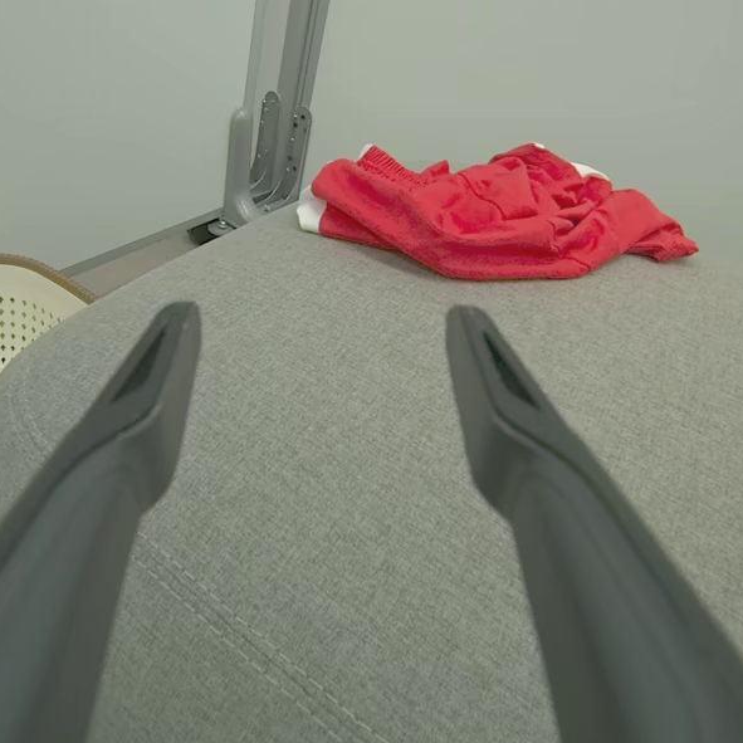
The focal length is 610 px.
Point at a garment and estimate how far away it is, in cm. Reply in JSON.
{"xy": [523, 218], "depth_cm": 38.0}
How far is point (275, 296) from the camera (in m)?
0.345
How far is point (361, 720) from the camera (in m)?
0.196
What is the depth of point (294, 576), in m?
0.225
